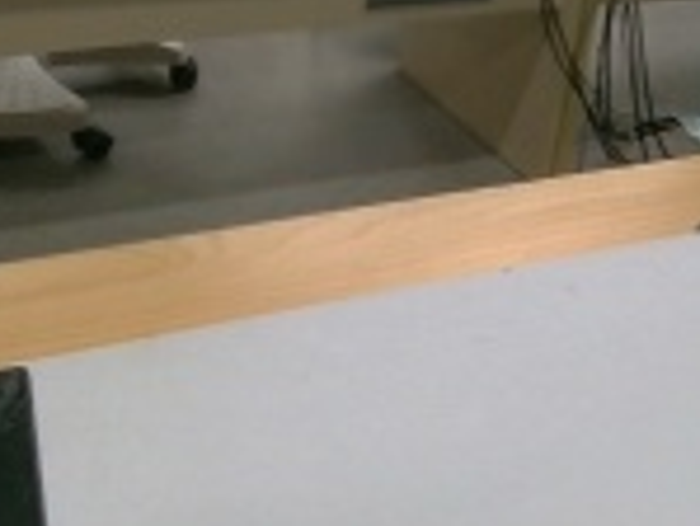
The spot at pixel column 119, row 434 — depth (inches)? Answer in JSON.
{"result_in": 12.4}
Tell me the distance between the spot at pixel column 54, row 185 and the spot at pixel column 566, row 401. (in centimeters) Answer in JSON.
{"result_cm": 144.5}
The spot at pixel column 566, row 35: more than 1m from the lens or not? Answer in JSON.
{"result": true}
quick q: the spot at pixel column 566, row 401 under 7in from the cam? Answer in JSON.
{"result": false}
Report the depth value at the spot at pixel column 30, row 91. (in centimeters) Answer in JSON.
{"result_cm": 171.8}
